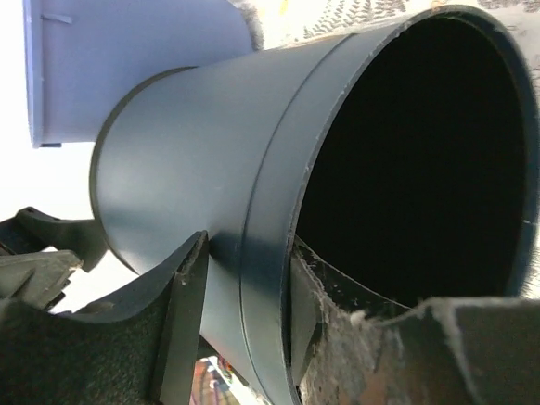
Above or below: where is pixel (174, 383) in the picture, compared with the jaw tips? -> Below.
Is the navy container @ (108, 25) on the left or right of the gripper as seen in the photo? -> Left.
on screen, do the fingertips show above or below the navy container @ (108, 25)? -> Below.
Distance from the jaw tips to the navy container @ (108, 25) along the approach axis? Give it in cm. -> About 27.5 cm.
